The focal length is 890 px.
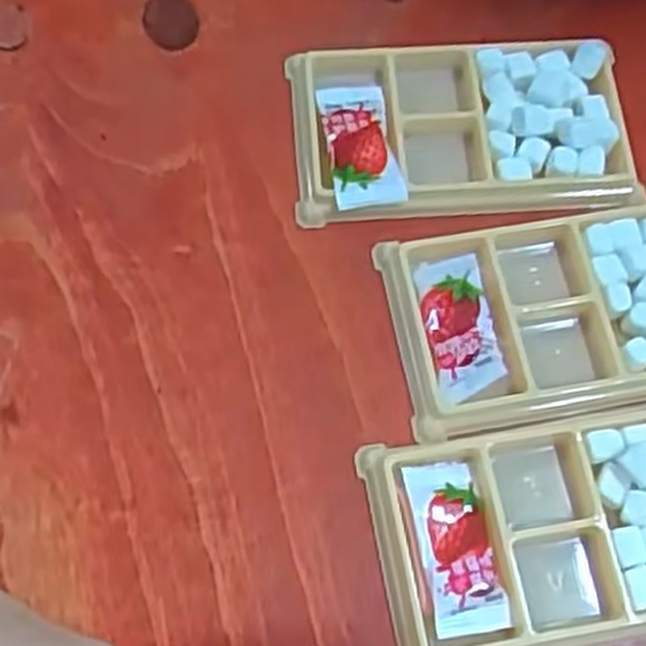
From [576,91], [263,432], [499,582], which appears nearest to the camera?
[499,582]

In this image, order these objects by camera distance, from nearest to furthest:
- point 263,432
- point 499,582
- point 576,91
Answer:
point 499,582 → point 263,432 → point 576,91

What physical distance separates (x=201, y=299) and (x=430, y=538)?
0.123m

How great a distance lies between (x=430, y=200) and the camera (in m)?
0.349

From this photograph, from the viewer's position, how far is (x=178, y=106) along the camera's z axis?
1.222ft

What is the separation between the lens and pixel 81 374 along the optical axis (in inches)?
12.85

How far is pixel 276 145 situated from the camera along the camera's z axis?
367 mm

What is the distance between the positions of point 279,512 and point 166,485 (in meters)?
0.041

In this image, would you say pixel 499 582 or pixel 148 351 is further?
pixel 148 351

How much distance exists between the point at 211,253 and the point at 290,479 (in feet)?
0.309

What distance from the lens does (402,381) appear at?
1.080 ft

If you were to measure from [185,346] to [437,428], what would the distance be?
9.9 centimetres

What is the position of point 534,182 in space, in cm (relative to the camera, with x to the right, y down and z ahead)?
(8.3, -5.5, 34.7)

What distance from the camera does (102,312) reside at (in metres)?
0.337

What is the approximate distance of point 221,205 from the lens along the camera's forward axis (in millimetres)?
356

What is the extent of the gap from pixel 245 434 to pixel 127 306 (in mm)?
69

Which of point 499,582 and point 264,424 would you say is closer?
point 499,582

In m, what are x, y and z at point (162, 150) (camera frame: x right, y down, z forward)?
(-0.065, -0.070, 0.363)

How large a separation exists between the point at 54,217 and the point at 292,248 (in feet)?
0.312

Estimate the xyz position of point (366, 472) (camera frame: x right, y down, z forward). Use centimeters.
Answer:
(1.5, 5.2, 30.8)

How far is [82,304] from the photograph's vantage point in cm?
33.6

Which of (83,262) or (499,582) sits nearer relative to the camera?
(499,582)

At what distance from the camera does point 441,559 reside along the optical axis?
0.292 metres
